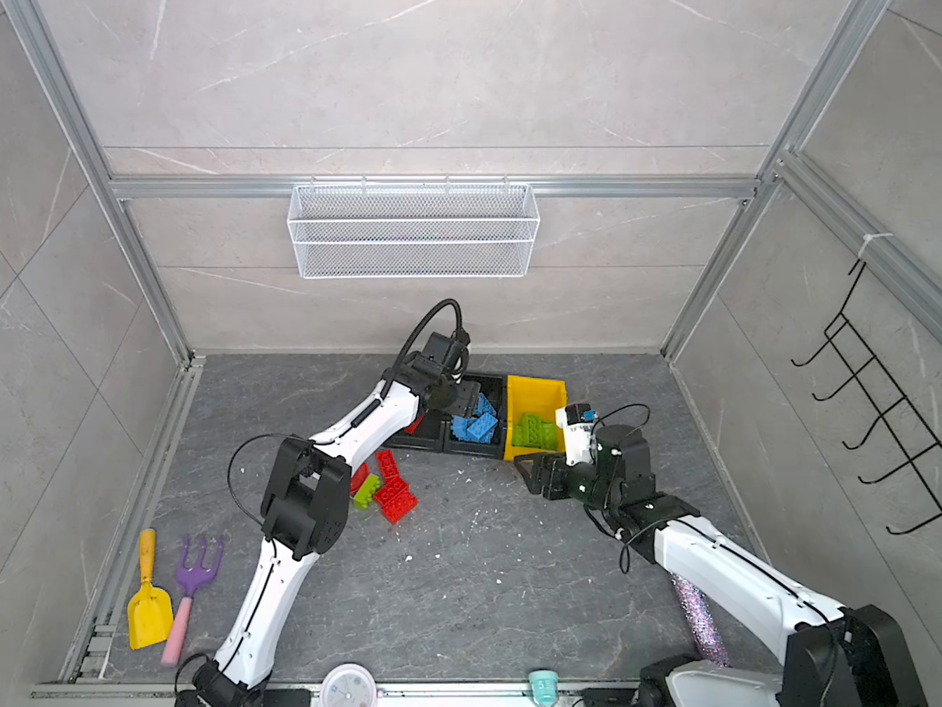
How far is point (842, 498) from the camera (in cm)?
80.1
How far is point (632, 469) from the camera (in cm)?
65.5
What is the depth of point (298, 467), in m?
0.639
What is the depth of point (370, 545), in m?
0.925
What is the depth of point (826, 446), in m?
0.841
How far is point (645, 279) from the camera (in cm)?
111.5
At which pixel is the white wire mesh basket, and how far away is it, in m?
(330, 228), 0.919 m
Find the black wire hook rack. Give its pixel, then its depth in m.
(901, 416), 0.706 m
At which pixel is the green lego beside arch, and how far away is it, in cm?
(370, 487), 97.1 cm
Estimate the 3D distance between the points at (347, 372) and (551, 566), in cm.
60.8
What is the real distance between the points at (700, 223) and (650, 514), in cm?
68.6
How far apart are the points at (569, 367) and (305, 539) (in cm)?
82.6
